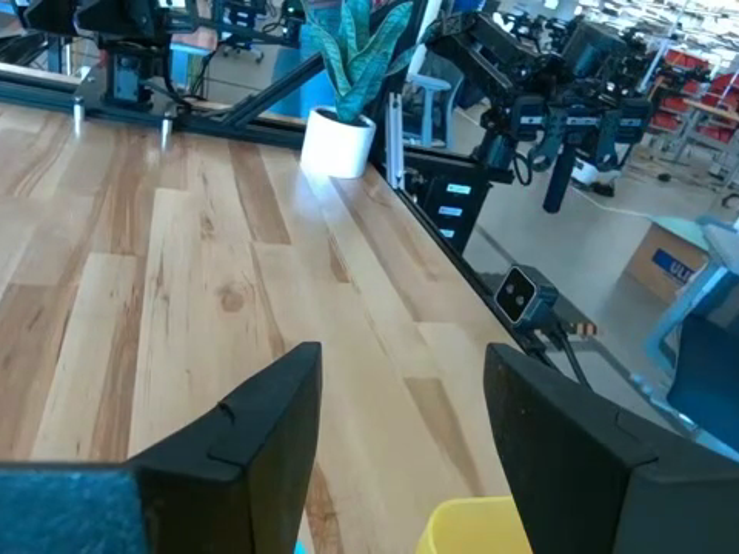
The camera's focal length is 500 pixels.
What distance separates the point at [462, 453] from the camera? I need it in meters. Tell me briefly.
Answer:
Looking through the camera, the point at [462, 453] is about 0.325m away.
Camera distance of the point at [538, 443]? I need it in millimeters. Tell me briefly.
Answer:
Relative to the camera, the point at [538, 443] sits at a depth of 82mm.
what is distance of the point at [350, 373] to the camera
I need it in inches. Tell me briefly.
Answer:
The camera sees the point at [350, 373] at a depth of 14.3in.
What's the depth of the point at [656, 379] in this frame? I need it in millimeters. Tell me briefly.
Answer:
The z-distance from the camera to the point at [656, 379] is 1366mm.
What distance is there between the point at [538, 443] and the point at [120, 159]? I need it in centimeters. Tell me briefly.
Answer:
The distance of the point at [538, 443] from the point at [120, 159] is about 60.4cm.
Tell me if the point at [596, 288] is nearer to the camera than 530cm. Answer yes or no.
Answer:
yes
